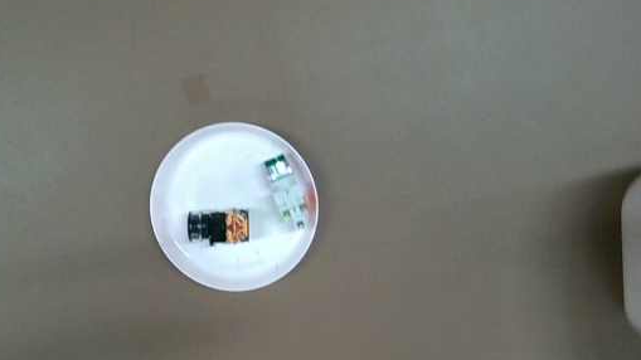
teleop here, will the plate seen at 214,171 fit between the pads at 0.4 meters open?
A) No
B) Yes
B
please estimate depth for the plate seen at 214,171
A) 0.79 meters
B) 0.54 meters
B
